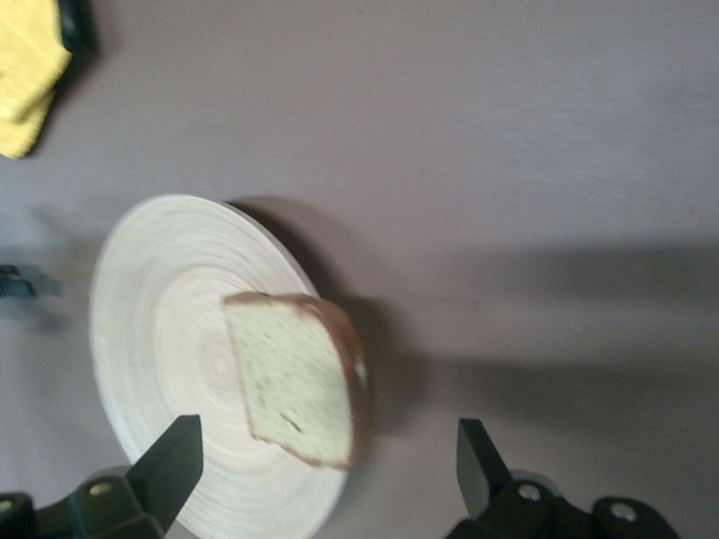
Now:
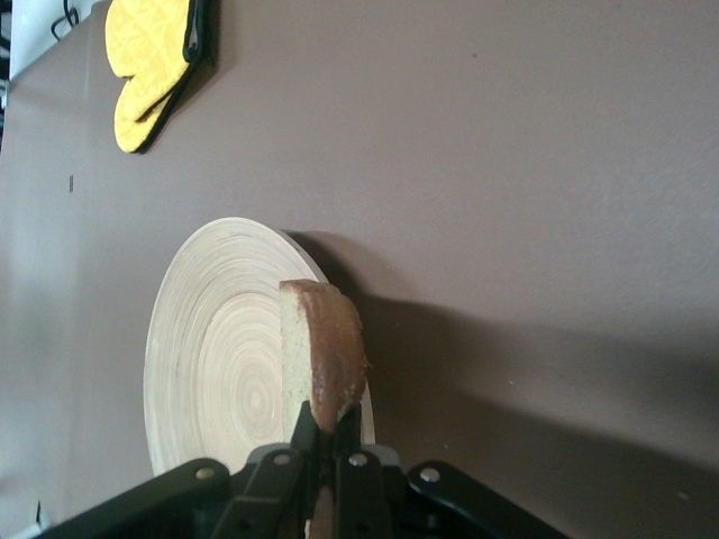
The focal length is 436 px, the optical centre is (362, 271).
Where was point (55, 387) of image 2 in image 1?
out of view
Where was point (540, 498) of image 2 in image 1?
[480, 364]
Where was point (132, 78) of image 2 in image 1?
[2, 76]
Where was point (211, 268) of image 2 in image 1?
[148, 253]
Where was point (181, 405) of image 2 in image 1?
[144, 393]
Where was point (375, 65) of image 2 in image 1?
[272, 33]
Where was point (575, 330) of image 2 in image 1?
[483, 228]
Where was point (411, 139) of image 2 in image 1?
[320, 97]
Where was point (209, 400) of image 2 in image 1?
[173, 379]
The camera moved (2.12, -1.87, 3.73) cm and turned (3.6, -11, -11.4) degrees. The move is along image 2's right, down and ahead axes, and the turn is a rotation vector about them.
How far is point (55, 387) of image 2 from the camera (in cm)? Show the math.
Match in image 1: out of view, so can't triangulate
Estimated depth ~ 79.0 cm
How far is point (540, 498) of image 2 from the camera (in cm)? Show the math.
Match in image 1: (480, 364)
Lens distortion: small
Without the rotation = (480, 364) rotated by (-3.6, 11, 11.4) degrees = (552, 433)
Parallax in y = 433 - 498 = -65 px
Pixels from centre = 433 - 271 = 162 px
Depth = (focal length * move down - pixels from centre * move ahead) / parallax = (436 * (-1.87) - 162 * 3.73) / (-65) = (-815.32 - 604.26) / (-65) = -1419.58 / (-65) = 21.8 cm
